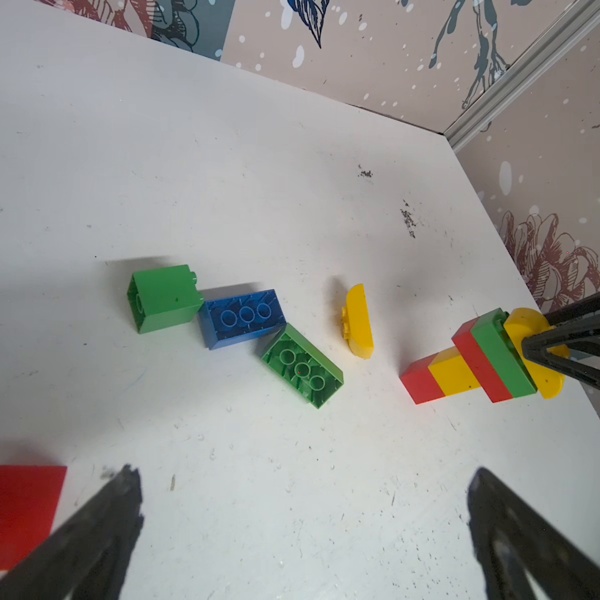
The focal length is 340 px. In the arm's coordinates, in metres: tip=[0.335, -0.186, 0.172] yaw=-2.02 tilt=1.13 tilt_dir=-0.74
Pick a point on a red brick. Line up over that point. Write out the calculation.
Red brick: pixel (7, 514)
Spot straight below the gripper: (170, 507)
Gap right in the picture ≈ -0.077 m
Gap up in the picture ≈ -0.005 m
Picture right, in the arm's axes = (cos(yaw), sin(yaw)) = (cos(-2.02), sin(-2.02)) = (-0.434, -0.901)
Picture up, in the arm's axes = (-sin(yaw), cos(yaw)) = (0.901, -0.434)
Move = gap right * picture right + gap up * picture up = -0.077 * (-0.434, -0.901) + (-0.005) * (0.901, -0.434) = (0.029, 0.072) m
New position = tip + move = (0.335, -0.186) + (0.029, 0.072) = (0.364, -0.114) m
Length of the move = sqrt(0.029^2 + 0.072^2) = 0.078 m
Lined up already (within 0.02 m)? 0.078 >= 0.02, so no
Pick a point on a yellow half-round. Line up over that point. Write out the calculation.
Yellow half-round: pixel (360, 321)
Spot straight below the gripper: (170, 507)
Gap right in the picture ≈ 0.137 m
Gap up in the picture ≈ 0.142 m
Picture right, in the arm's axes = (cos(yaw), sin(yaw)) = (cos(-2.02), sin(-2.02)) = (-0.434, -0.901)
Picture up, in the arm's axes = (-sin(yaw), cos(yaw)) = (0.901, -0.434)
Move = gap right * picture right + gap up * picture up = 0.137 * (-0.434, -0.901) + 0.142 * (0.901, -0.434) = (0.068, -0.185) m
New position = tip + move = (0.335, -0.186) + (0.068, -0.185) = (0.403, -0.371) m
Length of the move = sqrt(0.068^2 + (-0.185)^2) = 0.197 m
Lined up already (within 0.02 m)? 0.197 >= 0.02, so no
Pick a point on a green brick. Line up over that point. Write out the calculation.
Green brick: pixel (302, 367)
Spot straight below the gripper: (170, 507)
Gap right in the picture ≈ 0.080 m
Gap up in the picture ≈ 0.093 m
Picture right, in the arm's axes = (cos(yaw), sin(yaw)) = (cos(-2.02), sin(-2.02)) = (-0.434, -0.901)
Picture up, in the arm's axes = (-sin(yaw), cos(yaw)) = (0.901, -0.434)
Move = gap right * picture right + gap up * picture up = 0.080 * (-0.434, -0.901) + 0.093 * (0.901, -0.434) = (0.049, -0.112) m
New position = tip + move = (0.335, -0.186) + (0.049, -0.112) = (0.384, -0.298) m
Length of the move = sqrt(0.049^2 + (-0.112)^2) = 0.122 m
Lined up already (within 0.02 m)? 0.122 >= 0.02, so no
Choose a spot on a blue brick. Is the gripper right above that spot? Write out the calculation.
Blue brick: pixel (243, 317)
Spot straight below the gripper: (170, 507)
Gap right in the picture ≈ 0.029 m
Gap up in the picture ≈ 0.126 m
Picture right, in the arm's axes = (cos(yaw), sin(yaw)) = (cos(-2.02), sin(-2.02)) = (-0.434, -0.901)
Picture up, in the arm's axes = (-sin(yaw), cos(yaw)) = (0.901, -0.434)
Move = gap right * picture right + gap up * picture up = 0.029 * (-0.434, -0.901) + 0.126 * (0.901, -0.434) = (0.101, -0.081) m
New position = tip + move = (0.335, -0.186) + (0.101, -0.081) = (0.436, -0.267) m
Length of the move = sqrt(0.101^2 + (-0.081)^2) = 0.129 m
Lined up (within 0.02 m)? 0.129 >= 0.02, so no
